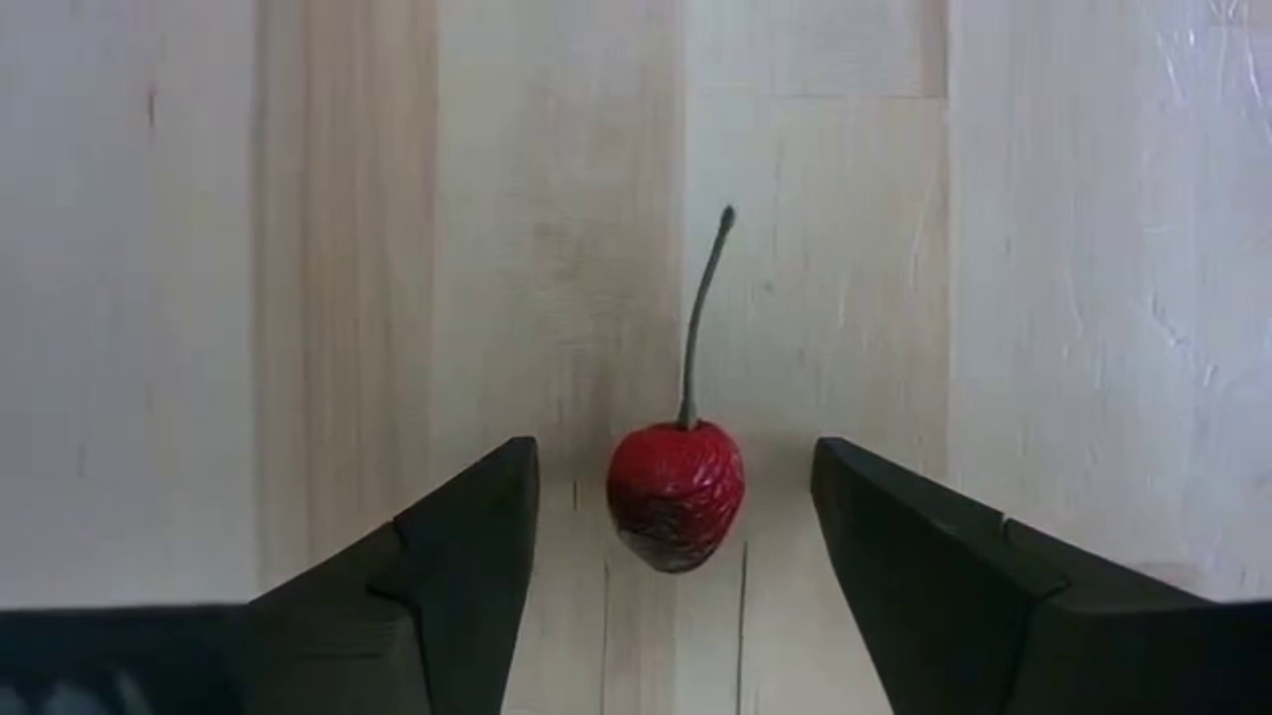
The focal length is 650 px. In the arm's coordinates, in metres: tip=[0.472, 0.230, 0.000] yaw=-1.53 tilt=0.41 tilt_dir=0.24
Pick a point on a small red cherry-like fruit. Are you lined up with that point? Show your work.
Small red cherry-like fruit: at (672, 485)
Spot straight below the gripper: (693, 464)
Gap right in the image: about -0.003 m
Gap up in the image: about -0.001 m
Image right, in the arm's axes = (cos(yaw), sin(yaw)) = (cos(-1.53), sin(-1.53)) = (0.041, -0.999)
Image up, in the arm's axes = (-sin(yaw), cos(yaw)) = (0.999, 0.041)
Move = gap right * image right + gap up * image up = -0.003 * (0.041, -0.999) + (-0.001) * (0.999, 0.041) = (-0.001, 0.003) m
Target = tip + move = (0.472, 0.230) + (-0.001, 0.003) = (0.471, 0.233) m
Distance to move = sqrt((-0.001)^2 + 0.003^2) = 0.003 m
Lined up (within 0.02 m)? 0.003 < 0.02, so yes
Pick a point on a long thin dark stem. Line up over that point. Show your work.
Long thin dark stem: at (686, 420)
Spot straight below the gripper: (693, 464)
Gap right in the image: about -0.001 m
Gap up in the image: about 0.008 m
Image right, in the arm's axes = (cos(yaw), sin(yaw)) = (cos(-1.53), sin(-1.53)) = (0.041, -0.999)
Image up, in the arm's axes = (-sin(yaw), cos(yaw)) = (0.999, 0.041)
Move = gap right * image right + gap up * image up = -0.001 * (0.041, -0.999) + 0.008 * (0.999, 0.041) = (0.008, 0.001) m
Target = tip + move = (0.472, 0.230) + (0.008, 0.001) = (0.480, 0.231) m
Distance to move = sqrt(0.008^2 + 0.001^2) = 0.008 m
Lined up before the move (within 0.02 m)? 0.008 < 0.02, so yes
